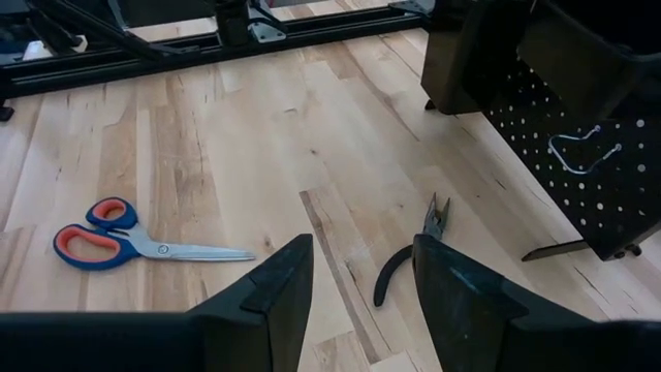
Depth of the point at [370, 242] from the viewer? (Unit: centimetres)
It's 35 centimetres away.
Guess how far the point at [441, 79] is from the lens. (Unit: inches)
Estimated at 15 inches.
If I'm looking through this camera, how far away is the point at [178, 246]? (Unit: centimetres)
The point at [178, 246] sits about 34 centimetres away.
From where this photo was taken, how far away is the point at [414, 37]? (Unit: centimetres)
Close to 64 centimetres.
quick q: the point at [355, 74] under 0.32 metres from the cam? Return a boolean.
false
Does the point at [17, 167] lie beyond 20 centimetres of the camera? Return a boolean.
true
